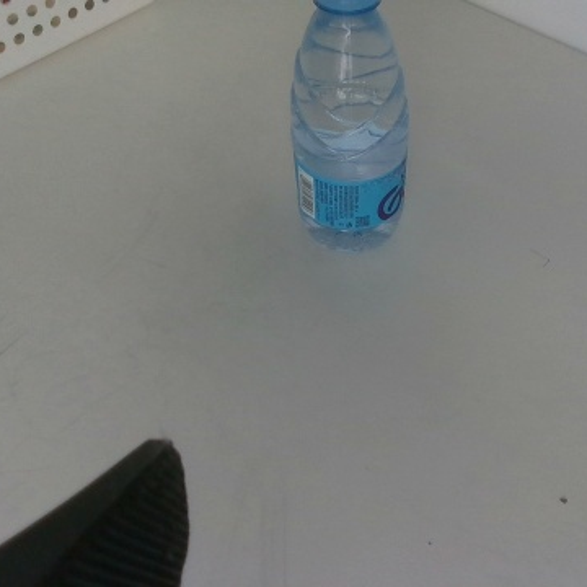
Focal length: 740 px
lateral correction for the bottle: Left
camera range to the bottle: 377 millimetres
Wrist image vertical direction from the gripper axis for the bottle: Up
